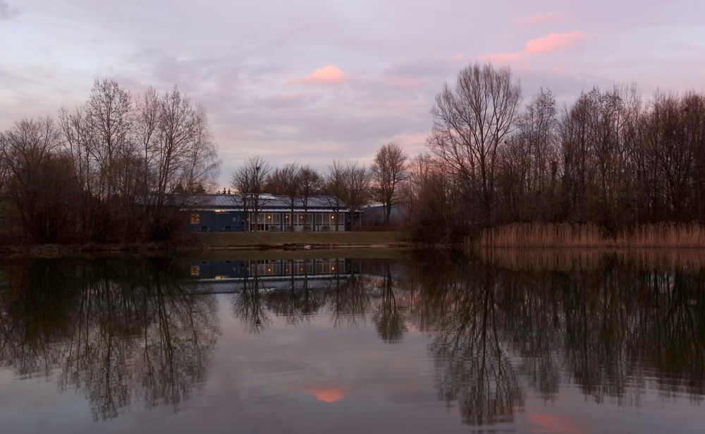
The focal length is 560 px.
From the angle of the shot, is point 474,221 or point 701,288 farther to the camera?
point 474,221

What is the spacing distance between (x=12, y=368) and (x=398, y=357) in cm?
521

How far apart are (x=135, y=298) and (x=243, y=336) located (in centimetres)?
591

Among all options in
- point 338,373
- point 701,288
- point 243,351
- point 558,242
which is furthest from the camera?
point 558,242

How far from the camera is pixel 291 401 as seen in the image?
5.93 metres

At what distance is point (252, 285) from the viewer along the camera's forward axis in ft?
59.4

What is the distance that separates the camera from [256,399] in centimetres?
600

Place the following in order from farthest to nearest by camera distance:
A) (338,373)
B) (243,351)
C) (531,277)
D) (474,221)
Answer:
(474,221), (531,277), (243,351), (338,373)

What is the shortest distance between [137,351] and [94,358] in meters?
0.61

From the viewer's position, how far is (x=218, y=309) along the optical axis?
12.8 meters

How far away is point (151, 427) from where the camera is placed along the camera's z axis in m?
5.23

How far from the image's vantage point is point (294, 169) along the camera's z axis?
248ft

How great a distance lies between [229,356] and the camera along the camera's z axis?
26.2ft

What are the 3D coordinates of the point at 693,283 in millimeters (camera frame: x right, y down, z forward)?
(9180, 1785, 15172)

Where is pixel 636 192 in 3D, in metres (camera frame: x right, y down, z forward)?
(18.29, -1.59, 36.22)

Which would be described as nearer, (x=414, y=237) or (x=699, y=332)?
(x=699, y=332)

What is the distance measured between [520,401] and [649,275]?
13.7m

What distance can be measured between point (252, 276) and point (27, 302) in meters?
8.82

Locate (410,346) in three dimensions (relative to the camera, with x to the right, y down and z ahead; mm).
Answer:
(876, 1943, 8484)

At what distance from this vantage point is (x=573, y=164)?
129 feet

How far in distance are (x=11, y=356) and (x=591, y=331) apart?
8.94m

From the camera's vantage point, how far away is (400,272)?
70.3ft

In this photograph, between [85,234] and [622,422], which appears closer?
[622,422]
